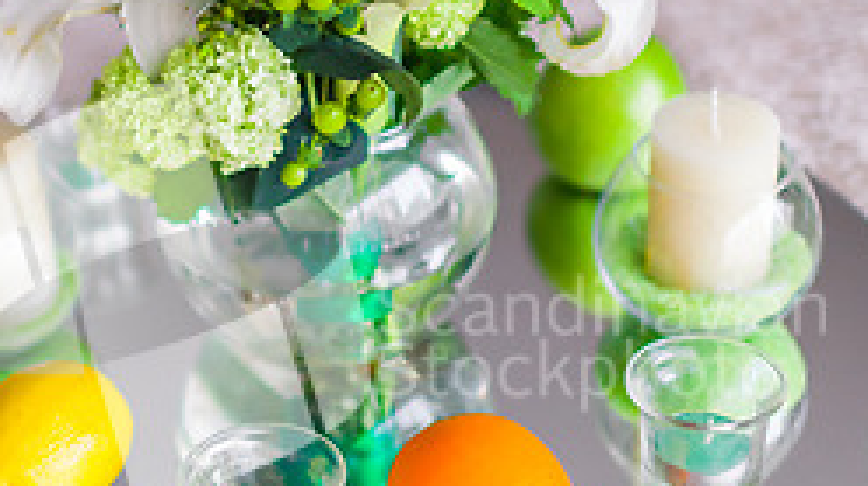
the clear glass vase depth	100.5 cm.
measured depth of the round mirror tray	104.0 cm.
the surface at (x=729, y=260)/the surface at (x=246, y=33) closer to camera	The surface at (x=246, y=33).
range to the surface at (x=673, y=382)	98.9 cm.
